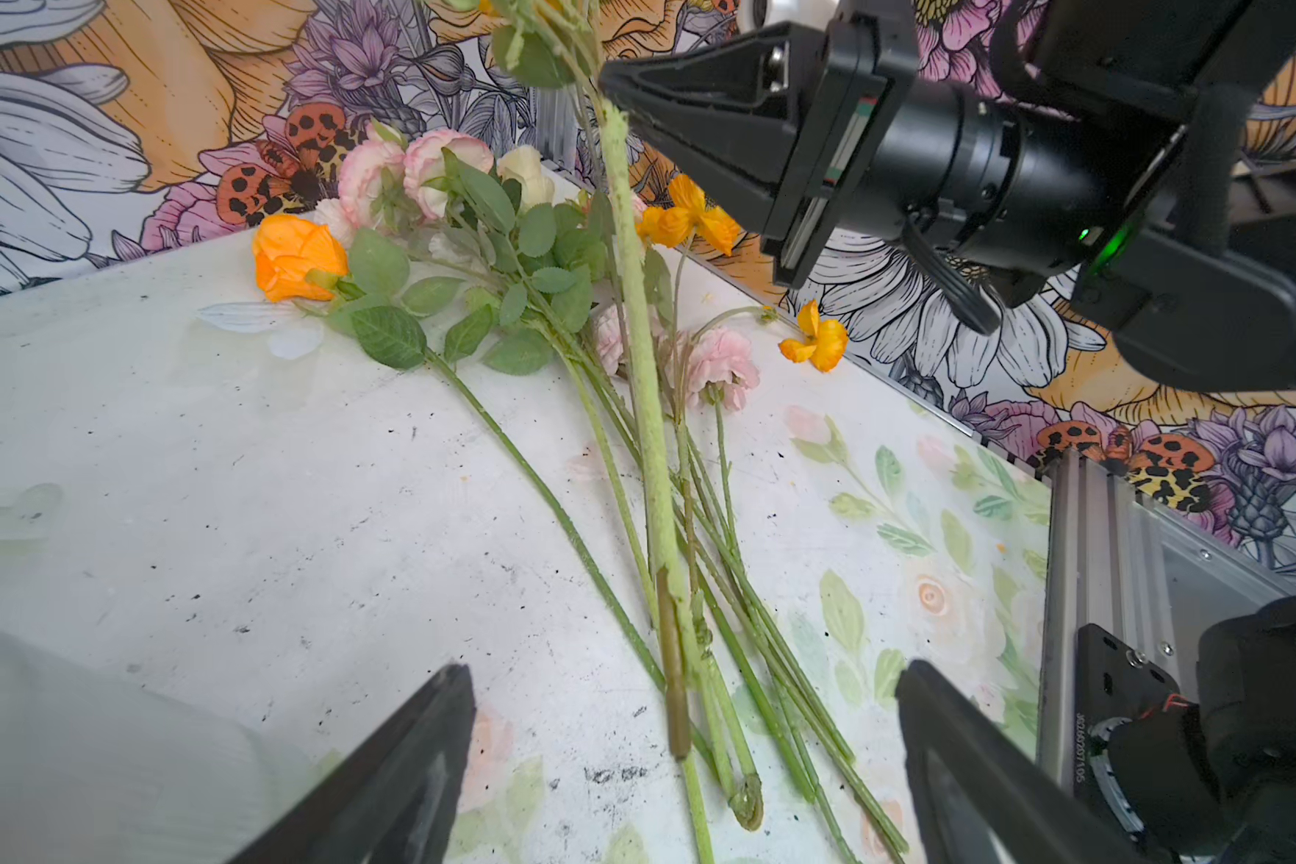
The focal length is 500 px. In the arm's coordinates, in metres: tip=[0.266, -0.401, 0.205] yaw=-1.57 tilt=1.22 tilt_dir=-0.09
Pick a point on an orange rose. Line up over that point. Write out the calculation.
Orange rose: at (291, 245)
Going straight down, the gripper lands at: (585, 812)
Offset right in the image ~ -0.262 m
Offset up in the image ~ 0.302 m
Image right, in the arm's axes = (cos(yaw), sin(yaw)) = (cos(-1.57), sin(-1.57)) = (0.001, -1.000)
Image up, in the arm's axes = (-sin(yaw), cos(yaw)) = (1.000, 0.001)
Move = offset right * image right + offset up * image up = -0.262 * (0.001, -1.000) + 0.302 * (1.000, 0.001) = (0.302, 0.262) m
New position = tip + move = (0.266, -0.401) + (0.302, 0.262) = (0.568, -0.139) m
Distance to move = sqrt(0.302**2 + 0.262**2) = 0.400 m
Lined up already (within 0.02 m)? 0.400 >= 0.02, so no
